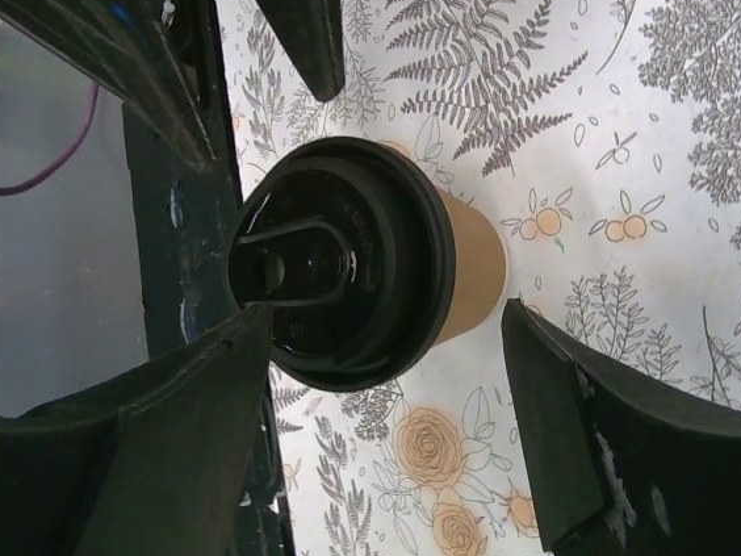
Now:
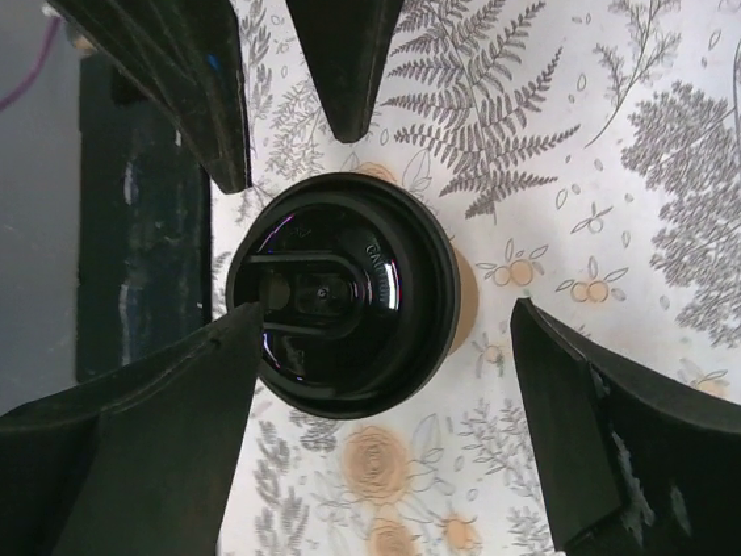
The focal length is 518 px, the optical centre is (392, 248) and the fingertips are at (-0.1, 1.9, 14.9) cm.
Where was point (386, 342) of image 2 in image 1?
[375, 306]
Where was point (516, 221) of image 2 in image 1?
[536, 168]
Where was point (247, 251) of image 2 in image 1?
[236, 233]
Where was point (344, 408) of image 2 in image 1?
[351, 378]
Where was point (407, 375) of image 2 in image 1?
[410, 339]
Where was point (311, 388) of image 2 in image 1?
[313, 361]
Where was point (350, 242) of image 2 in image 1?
[331, 206]
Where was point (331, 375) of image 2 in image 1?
[328, 345]
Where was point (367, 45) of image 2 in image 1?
out of view
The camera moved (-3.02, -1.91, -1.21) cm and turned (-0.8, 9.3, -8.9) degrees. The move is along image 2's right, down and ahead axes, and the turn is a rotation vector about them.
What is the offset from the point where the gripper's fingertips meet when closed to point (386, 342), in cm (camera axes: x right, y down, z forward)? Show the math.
In image 1: (375, 306)
Lens distortion: small
Corrected for the turn = (375, 306) rotated by (0.8, -9.3, 8.9) degrees = (282, 290)
Shift in x = 282 - 386 = -104 px
Pixels from centre = 282 - 392 = -110 px
Depth = (focal length * move right - pixels from centre * move ahead) / shift = (518 * (-3.02) - (-110) * (-1.21)) / (-104) = (-1564.36 - 133.1) / (-104) = -1697.46 / (-104) = 16.3 cm
Right of the camera = (x - centre x) * depth / focal length = (386 - 392) * 16.3 / 518 = -0.2 cm
Down from the camera = (y - centre y) * depth / focal length = (342 - 248) * 16.3 / 518 = 3.0 cm
From the fingertips = (right, down, depth) - fingertips = (-0.2, 3.0, 16.3) - (-0.1, 1.9, 14.9) = (-0.1, 1.1, 1.4) cm
If I closed now, would that point be between the fingertips? maybe
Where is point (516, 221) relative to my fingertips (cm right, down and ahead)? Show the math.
In image 1: (536, 168)
Lens distortion: small
Corrected for the turn = (536, 168) rotated by (0.8, -9.3, 8.9) degrees = (460, 179)
Shift in x = 460 - 516 = -56 px
Pixels from centre = 460 - 392 = 68 px
Depth = (focal length * move right - pixels from centre * move ahead) / shift = (518 * (-3.02) - 68 * (-1.21)) / (-56) = (-1564.36 - (-82.28)) / (-56) = -1482.08 / (-56) = 26.5 cm
Right of the camera = (x - centre x) * depth / focal length = (516 - 392) * 26.5 / 518 = 6.3 cm
Down from the camera = (y - centre y) * depth / focal length = (221 - 248) * 26.5 / 518 = -1.4 cm
From the fingertips = (right, down, depth) - fingertips = (6.3, -1.4, 26.5) - (-0.1, 1.9, 14.9) = (6.4, -3.3, 11.6) cm
If I closed now, would that point be between the fingertips? no
